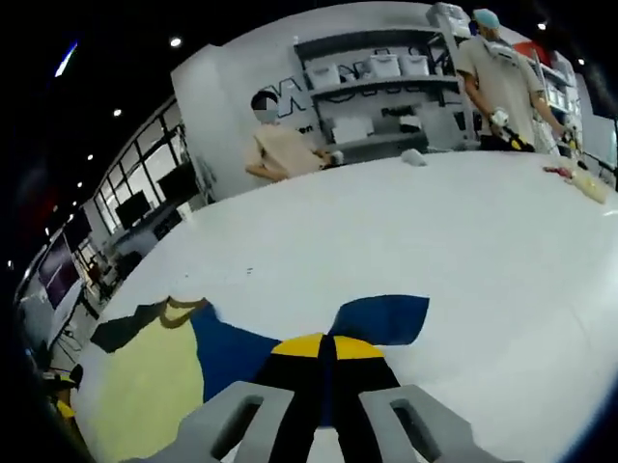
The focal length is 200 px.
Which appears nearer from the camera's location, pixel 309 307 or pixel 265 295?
pixel 309 307

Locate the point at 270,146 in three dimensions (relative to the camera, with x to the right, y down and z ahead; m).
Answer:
(-0.339, -0.678, 1.320)

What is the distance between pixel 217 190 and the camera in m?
2.412

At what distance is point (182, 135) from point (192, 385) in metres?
2.778

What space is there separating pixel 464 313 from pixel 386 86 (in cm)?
246.9

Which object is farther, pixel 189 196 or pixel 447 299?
pixel 189 196

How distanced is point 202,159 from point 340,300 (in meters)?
2.682

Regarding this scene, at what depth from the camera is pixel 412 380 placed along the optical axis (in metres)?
0.143

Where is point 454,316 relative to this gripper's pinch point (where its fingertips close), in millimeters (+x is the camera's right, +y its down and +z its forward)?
(138, 28, 52)

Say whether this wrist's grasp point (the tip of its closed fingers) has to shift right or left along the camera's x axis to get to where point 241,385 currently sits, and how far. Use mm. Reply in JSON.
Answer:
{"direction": "left", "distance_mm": 39}

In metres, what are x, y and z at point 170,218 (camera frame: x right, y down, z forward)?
(-1.708, -0.266, 1.908)

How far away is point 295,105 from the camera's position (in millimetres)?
2050

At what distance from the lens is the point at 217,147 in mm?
2119

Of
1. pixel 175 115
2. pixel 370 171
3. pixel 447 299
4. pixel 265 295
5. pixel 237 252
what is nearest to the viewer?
pixel 447 299

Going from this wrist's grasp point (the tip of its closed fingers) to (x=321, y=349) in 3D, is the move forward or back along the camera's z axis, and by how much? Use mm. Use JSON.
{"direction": "back", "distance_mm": 37}

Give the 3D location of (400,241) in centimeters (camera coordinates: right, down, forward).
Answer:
(13.1, 0.0, 31.3)

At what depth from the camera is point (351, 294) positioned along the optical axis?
0.839ft

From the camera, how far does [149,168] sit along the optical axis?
288.8 centimetres

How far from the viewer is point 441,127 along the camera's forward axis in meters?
1.354

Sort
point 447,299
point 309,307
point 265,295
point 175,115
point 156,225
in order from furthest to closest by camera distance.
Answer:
point 175,115 → point 156,225 → point 265,295 → point 309,307 → point 447,299

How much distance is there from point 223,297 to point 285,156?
1.247m

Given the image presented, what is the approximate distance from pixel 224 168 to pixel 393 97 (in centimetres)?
220.9

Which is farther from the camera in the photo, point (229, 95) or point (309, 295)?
point (229, 95)

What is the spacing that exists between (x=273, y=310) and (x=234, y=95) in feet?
8.848

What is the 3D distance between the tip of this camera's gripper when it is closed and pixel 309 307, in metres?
0.136

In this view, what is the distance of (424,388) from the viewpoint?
0.132 m

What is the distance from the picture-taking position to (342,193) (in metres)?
0.546
